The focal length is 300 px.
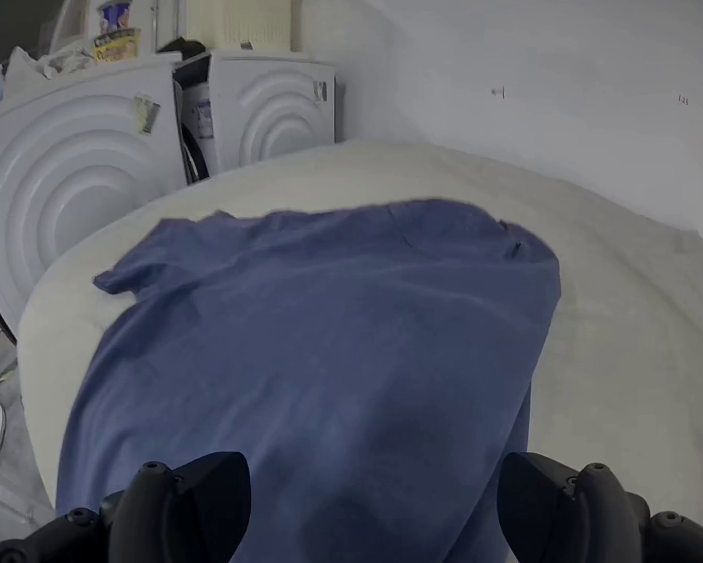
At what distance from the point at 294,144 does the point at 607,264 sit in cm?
96.2

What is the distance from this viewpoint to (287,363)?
0.566ft

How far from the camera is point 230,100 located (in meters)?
0.698

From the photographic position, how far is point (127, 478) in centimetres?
10.8

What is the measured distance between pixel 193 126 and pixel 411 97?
78.1 centimetres

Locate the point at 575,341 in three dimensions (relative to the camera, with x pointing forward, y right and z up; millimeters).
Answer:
(189, 176, -42)

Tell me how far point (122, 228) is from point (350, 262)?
417 mm

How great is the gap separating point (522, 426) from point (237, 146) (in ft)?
2.978

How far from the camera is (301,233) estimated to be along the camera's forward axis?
0.299 meters

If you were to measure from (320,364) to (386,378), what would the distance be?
0.040 metres

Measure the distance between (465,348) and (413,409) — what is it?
0.051 m

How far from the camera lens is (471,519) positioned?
9.5 cm

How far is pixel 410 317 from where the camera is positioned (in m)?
0.189

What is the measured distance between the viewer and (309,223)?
0.320 meters

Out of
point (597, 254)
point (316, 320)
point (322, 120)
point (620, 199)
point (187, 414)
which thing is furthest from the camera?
point (322, 120)

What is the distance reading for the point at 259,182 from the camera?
52.6cm

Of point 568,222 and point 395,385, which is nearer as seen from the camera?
point 395,385

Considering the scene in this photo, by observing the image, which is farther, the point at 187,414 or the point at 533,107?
the point at 533,107

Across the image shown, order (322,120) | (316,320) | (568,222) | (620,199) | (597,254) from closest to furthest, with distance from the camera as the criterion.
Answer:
(316,320)
(597,254)
(568,222)
(620,199)
(322,120)

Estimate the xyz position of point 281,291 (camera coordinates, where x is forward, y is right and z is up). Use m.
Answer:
(0.227, -0.054, -0.007)

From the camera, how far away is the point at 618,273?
275 millimetres

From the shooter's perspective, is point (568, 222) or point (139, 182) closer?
point (568, 222)

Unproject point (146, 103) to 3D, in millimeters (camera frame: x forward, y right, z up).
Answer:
(511, -469, 420)
